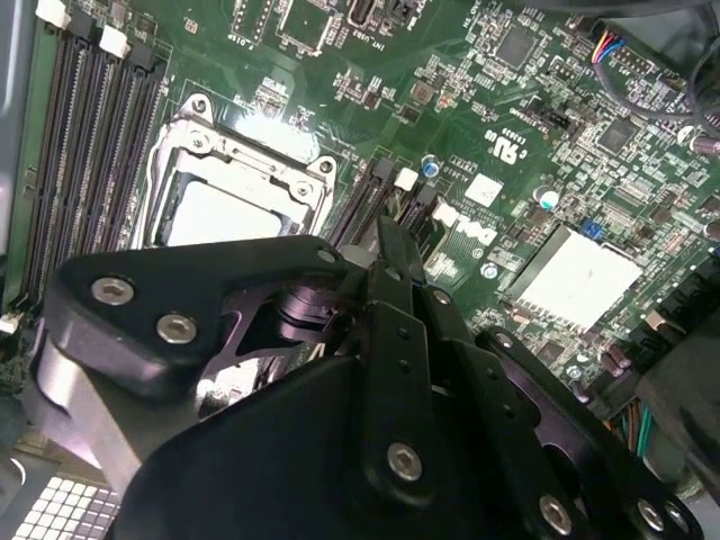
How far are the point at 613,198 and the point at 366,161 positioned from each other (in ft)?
0.371

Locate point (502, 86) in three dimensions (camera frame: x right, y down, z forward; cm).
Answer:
(5.7, -7.1, 17.5)

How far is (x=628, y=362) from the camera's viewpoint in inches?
9.19

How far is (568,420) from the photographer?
10.3 cm

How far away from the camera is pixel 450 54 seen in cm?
16.9

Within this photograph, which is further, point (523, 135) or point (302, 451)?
point (523, 135)

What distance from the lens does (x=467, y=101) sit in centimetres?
17.8

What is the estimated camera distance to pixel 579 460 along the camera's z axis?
0.323 ft

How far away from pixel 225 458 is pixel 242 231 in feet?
0.485

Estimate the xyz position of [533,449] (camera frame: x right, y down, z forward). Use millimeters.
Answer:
(32, 33, 80)

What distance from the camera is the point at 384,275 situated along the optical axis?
0.411 feet

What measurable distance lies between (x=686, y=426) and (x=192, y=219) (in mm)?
235

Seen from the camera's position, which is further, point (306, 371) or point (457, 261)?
point (457, 261)

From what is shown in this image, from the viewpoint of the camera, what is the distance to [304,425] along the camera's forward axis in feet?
0.233

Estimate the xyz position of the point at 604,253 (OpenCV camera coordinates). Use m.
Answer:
(0.114, -0.006, 0.205)

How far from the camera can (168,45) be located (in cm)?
16.6

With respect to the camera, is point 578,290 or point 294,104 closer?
point 294,104

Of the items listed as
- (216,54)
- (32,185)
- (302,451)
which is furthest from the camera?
(32,185)

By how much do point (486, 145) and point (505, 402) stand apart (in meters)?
0.127

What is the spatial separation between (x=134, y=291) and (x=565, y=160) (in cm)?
17.9

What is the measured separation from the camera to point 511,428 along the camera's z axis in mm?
83

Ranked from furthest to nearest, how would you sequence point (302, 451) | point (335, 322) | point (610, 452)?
point (335, 322), point (610, 452), point (302, 451)

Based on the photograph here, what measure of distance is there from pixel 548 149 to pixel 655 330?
12.1 centimetres
